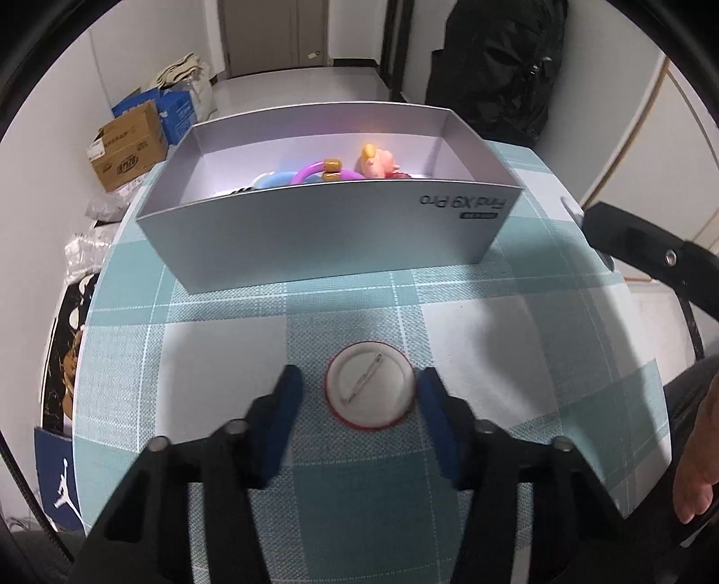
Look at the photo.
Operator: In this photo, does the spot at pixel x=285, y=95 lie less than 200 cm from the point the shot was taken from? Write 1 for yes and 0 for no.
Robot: 1
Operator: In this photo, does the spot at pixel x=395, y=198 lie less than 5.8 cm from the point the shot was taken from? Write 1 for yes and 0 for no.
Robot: 0
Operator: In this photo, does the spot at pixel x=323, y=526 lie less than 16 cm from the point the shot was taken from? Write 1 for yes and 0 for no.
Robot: 1
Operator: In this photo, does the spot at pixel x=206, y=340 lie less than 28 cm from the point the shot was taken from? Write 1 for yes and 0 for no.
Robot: 1
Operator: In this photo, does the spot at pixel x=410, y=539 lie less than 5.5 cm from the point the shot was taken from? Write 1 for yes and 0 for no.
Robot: 0
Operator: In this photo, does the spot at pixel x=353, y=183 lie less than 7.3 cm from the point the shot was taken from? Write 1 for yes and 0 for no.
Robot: 0
